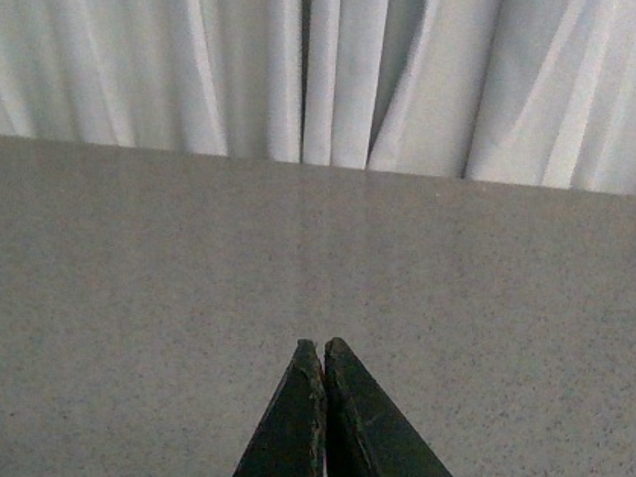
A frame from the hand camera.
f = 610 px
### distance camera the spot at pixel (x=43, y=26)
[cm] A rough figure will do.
Approximately 67 centimetres.

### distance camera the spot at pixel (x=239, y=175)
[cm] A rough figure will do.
Approximately 67 centimetres.

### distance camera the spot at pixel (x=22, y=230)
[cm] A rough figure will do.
Approximately 57 centimetres.

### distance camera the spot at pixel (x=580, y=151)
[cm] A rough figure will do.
Approximately 61 centimetres.

